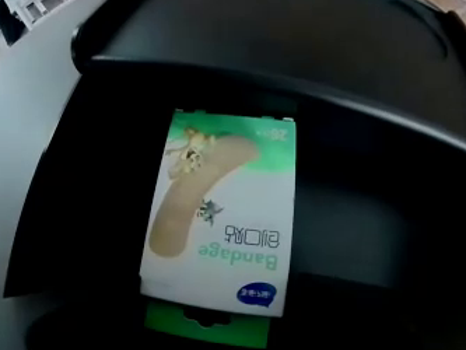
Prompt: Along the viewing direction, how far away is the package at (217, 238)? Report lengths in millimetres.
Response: 84 millimetres

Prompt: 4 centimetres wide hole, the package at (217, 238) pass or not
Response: no

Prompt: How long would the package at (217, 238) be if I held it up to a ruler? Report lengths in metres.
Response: 0.085 metres

